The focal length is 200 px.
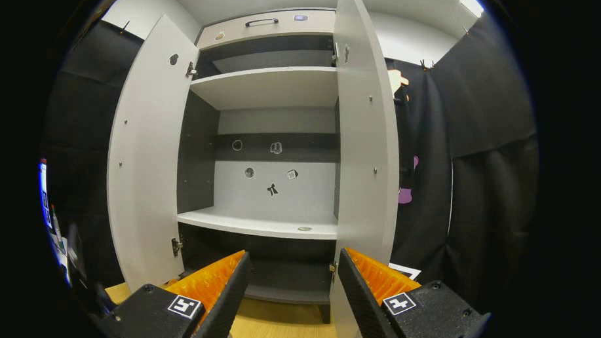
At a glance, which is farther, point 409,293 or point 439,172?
point 439,172

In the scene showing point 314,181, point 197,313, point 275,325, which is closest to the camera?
point 197,313

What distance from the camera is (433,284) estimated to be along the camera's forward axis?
0.067m

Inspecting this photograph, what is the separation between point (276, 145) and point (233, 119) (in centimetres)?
23.7

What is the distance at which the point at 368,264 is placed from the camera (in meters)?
0.114

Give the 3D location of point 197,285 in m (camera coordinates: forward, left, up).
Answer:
(0.082, 0.058, -0.075)

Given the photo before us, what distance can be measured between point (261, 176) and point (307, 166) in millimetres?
185

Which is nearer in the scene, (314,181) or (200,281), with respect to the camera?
(200,281)

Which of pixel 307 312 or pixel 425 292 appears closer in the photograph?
pixel 425 292

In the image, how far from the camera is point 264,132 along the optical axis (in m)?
0.766

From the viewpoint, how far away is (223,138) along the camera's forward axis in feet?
2.577

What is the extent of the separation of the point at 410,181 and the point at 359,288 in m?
0.967

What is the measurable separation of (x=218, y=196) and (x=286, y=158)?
338 millimetres

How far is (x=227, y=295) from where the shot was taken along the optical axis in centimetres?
8.0

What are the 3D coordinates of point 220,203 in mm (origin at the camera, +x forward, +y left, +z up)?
(778, 336, -160)

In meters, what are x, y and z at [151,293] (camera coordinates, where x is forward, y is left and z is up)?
(0.053, 0.073, -0.068)

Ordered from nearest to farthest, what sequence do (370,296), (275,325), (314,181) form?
(370,296) → (275,325) → (314,181)

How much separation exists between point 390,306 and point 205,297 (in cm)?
9.3

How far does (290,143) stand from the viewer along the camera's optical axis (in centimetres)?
75.1

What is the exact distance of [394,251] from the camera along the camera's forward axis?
879mm

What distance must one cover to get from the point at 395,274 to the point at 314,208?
642mm

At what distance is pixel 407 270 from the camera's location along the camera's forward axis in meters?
0.492

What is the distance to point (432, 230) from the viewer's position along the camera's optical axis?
0.850 metres
